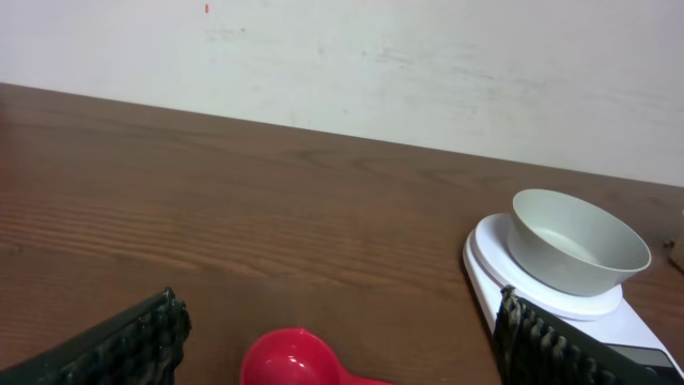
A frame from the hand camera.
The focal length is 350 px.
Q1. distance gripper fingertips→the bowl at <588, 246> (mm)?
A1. roughly 368 millimeters

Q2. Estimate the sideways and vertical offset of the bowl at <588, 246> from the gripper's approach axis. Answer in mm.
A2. right by 254 millimeters; down by 136 millimeters

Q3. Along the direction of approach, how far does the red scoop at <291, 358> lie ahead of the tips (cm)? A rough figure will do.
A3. roughly 9 centimeters

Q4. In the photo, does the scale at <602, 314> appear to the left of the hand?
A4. no

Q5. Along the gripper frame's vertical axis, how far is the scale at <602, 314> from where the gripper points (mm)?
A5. down by 161 millimeters

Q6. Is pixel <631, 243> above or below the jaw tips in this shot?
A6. above

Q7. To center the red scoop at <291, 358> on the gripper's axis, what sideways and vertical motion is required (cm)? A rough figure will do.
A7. left by 4 centimeters; down by 13 centimeters

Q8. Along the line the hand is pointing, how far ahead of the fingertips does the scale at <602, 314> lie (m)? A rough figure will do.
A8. roughly 0.16 meters

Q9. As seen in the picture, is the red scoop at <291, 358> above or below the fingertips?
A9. below

